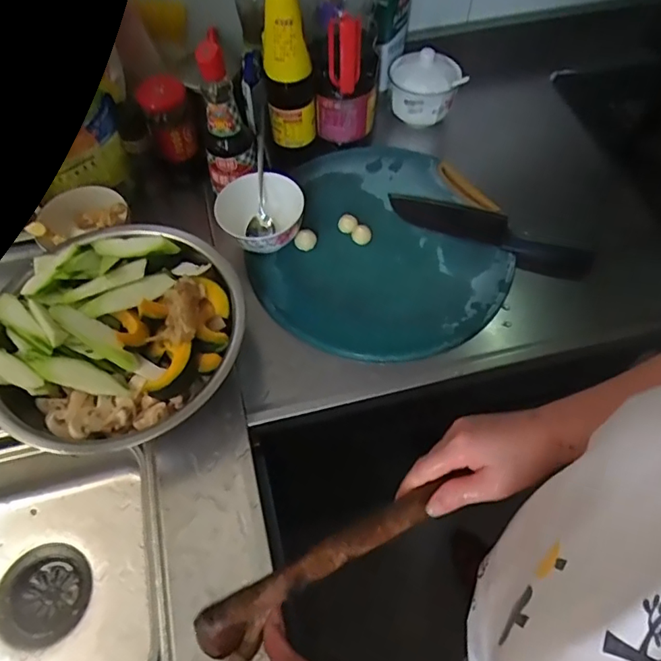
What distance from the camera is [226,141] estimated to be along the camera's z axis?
2.186 ft

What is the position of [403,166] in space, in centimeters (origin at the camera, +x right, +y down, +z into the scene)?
(10.6, -23.8, 76.2)

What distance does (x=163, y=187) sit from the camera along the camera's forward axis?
29.90 inches

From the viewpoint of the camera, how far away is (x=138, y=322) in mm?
577

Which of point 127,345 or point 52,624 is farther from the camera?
point 52,624

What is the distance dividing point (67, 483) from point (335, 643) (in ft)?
2.343

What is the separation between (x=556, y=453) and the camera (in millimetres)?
419

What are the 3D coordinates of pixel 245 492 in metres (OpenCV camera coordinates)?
(-0.089, 0.171, 0.552)

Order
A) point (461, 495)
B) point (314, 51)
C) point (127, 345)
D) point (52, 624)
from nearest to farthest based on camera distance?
1. point (461, 495)
2. point (127, 345)
3. point (52, 624)
4. point (314, 51)

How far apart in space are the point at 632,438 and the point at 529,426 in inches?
4.94

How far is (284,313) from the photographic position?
65.2 centimetres

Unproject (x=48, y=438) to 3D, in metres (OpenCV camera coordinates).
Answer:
(-0.274, 0.105, 0.511)

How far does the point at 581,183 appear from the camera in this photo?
0.813 m

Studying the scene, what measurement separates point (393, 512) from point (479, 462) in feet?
0.276

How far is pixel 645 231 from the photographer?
80.7cm

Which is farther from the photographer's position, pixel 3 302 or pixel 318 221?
pixel 318 221

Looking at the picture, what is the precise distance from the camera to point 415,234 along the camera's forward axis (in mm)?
703

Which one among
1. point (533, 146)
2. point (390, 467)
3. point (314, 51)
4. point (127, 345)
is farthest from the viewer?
point (390, 467)

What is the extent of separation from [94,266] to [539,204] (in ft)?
2.216

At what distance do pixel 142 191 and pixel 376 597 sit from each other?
34.00 inches

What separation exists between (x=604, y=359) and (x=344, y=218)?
1.259 feet

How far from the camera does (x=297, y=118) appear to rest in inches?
27.97
